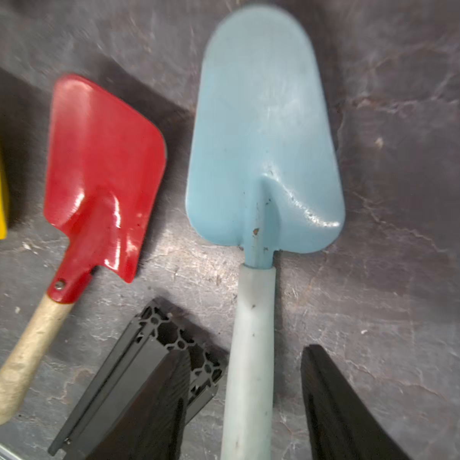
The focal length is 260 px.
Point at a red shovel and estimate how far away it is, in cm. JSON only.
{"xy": [106, 146], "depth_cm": 13.1}
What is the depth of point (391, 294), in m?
0.124
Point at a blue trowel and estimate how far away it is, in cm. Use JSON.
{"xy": [264, 190], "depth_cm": 11.8}
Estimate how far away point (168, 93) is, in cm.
12.7
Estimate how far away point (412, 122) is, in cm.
10.5
